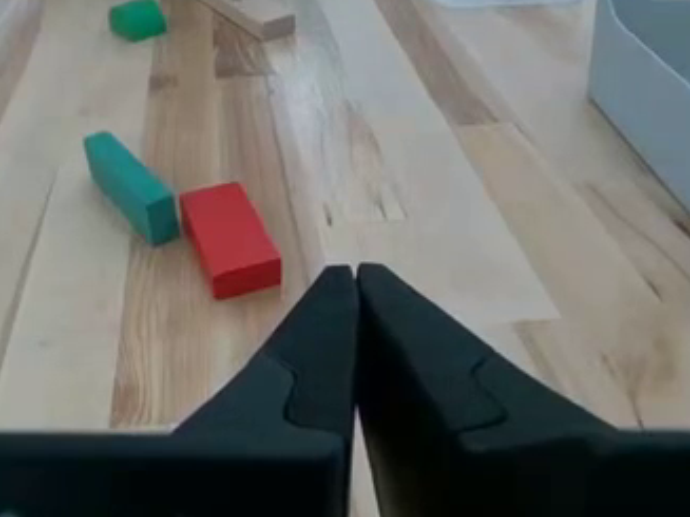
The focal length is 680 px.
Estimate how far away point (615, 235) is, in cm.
31.3
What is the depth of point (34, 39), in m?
0.515
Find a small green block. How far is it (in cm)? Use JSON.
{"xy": [138, 24], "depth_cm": 50.7}
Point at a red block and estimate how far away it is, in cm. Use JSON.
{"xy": [222, 224], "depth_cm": 30.5}
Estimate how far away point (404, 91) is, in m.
0.432
